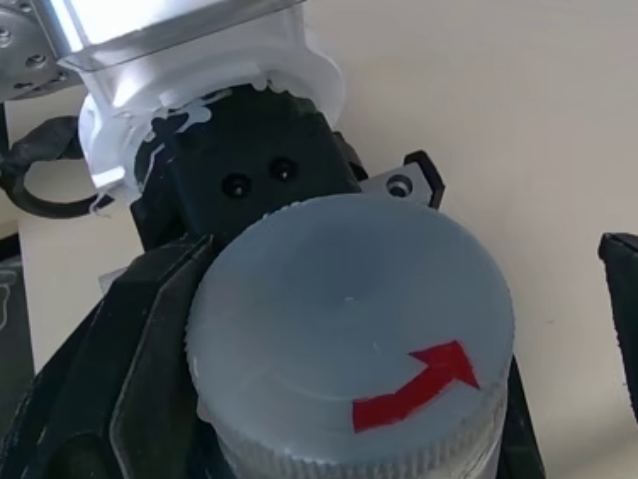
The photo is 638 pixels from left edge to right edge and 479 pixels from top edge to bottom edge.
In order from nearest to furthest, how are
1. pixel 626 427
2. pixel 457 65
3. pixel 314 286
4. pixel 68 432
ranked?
pixel 68 432
pixel 314 286
pixel 626 427
pixel 457 65

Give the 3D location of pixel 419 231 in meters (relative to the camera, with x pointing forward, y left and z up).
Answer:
(0.108, -0.017, 0.001)

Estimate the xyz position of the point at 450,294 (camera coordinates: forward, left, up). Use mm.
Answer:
(101, -20, -8)

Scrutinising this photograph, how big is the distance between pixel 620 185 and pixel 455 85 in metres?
0.107

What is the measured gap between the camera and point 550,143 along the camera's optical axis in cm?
32.3

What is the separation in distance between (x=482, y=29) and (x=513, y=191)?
0.134 metres

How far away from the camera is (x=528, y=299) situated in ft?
0.882

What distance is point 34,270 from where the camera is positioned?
0.318 meters

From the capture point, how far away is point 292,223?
0.113 metres

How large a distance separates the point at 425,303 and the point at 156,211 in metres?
0.069

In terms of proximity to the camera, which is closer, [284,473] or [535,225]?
[284,473]

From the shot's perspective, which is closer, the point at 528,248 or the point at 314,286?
the point at 314,286

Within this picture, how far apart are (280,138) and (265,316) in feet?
0.168

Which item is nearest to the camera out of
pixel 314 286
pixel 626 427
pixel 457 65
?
pixel 314 286

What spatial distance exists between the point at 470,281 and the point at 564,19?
13.39 inches

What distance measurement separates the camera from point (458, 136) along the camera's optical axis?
336mm

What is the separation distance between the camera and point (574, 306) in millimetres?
263

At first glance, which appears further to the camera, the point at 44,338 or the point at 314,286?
the point at 44,338

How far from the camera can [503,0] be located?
1.338 feet

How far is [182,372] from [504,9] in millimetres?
366

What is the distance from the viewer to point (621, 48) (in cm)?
36.2

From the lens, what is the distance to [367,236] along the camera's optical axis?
0.109 m

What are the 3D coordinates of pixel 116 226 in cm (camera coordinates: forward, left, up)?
(32.8, 9.7, 0.6)
